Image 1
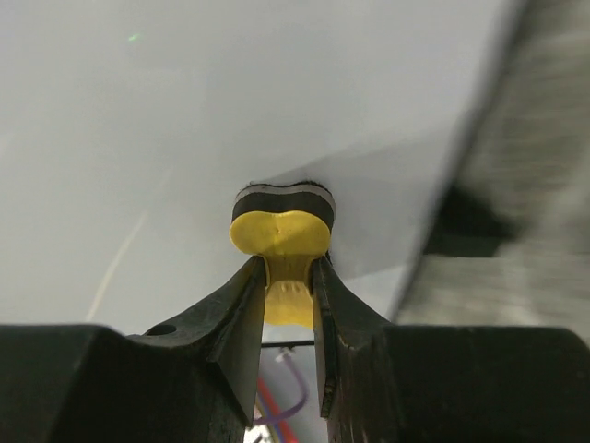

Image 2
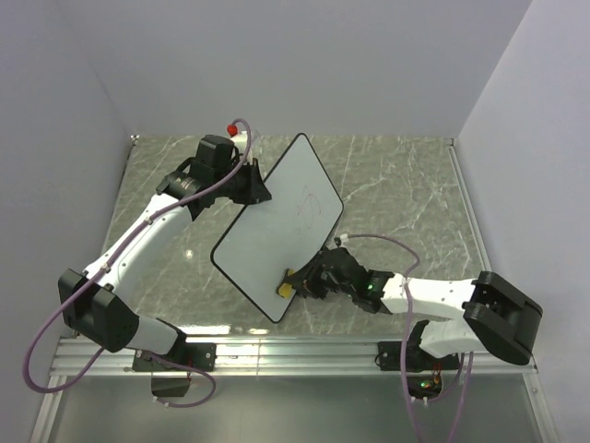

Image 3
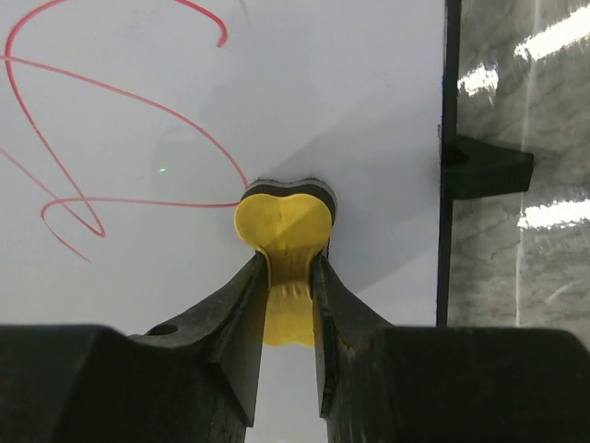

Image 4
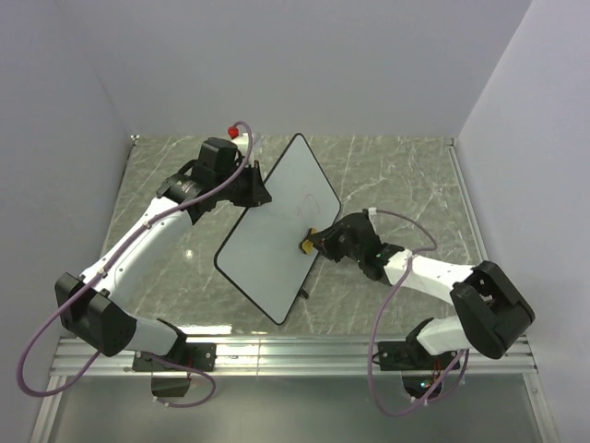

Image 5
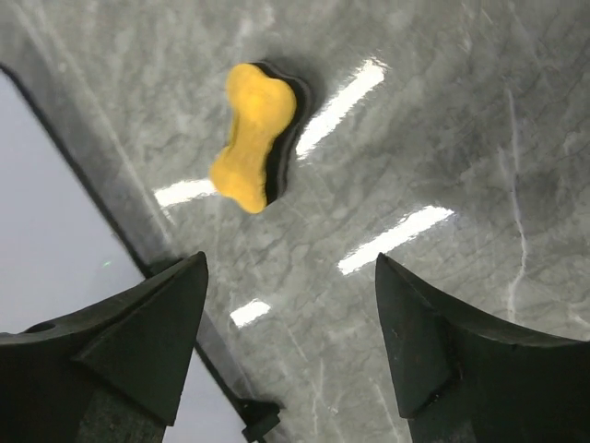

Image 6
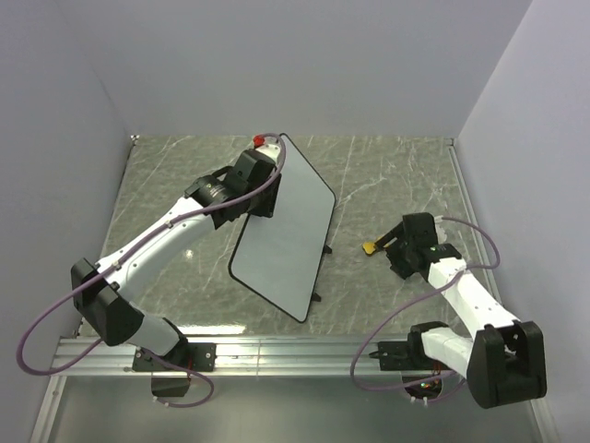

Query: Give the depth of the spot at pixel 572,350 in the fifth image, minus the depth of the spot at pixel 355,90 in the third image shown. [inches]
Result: -3.7
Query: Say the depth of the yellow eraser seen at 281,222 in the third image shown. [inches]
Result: 5.2
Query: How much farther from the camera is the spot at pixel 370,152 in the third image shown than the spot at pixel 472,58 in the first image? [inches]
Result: 1.4
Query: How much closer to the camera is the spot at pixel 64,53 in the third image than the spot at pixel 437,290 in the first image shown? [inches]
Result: 2.8
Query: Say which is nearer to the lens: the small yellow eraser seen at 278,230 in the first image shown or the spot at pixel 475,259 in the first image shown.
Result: small yellow eraser seen at 278,230 in the first image shown
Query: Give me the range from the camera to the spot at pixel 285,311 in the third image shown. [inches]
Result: 5.8
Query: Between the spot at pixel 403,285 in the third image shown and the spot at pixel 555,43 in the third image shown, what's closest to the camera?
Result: spot at pixel 555,43 in the third image shown
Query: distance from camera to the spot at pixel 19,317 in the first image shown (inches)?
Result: 8.1
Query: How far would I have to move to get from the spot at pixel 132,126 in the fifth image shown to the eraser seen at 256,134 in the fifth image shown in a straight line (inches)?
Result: 4.5
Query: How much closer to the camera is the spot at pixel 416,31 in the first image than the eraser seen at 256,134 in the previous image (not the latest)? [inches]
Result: 2.8
